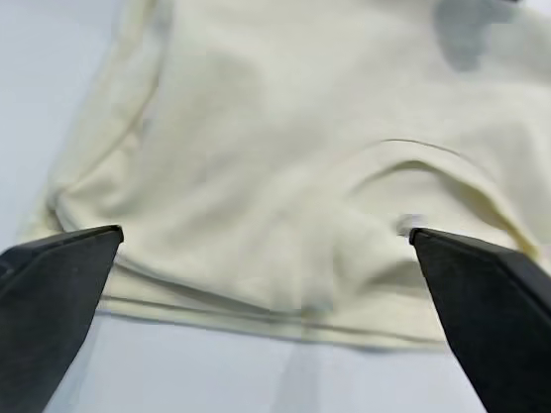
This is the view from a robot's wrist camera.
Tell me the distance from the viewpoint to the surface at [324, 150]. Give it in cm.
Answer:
14.6 cm.
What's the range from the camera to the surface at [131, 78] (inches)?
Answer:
5.0 in.
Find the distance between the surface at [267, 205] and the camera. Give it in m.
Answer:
0.128 m.
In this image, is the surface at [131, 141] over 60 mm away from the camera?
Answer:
Yes.
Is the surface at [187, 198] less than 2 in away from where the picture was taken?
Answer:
No.
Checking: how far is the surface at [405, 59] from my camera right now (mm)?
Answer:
187 mm.
